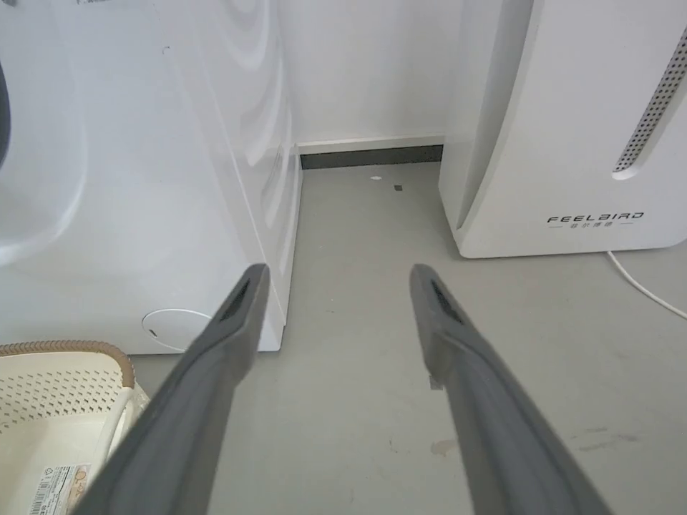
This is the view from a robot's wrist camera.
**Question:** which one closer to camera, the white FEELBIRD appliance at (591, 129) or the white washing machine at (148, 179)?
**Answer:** The white washing machine is nearer the lens.

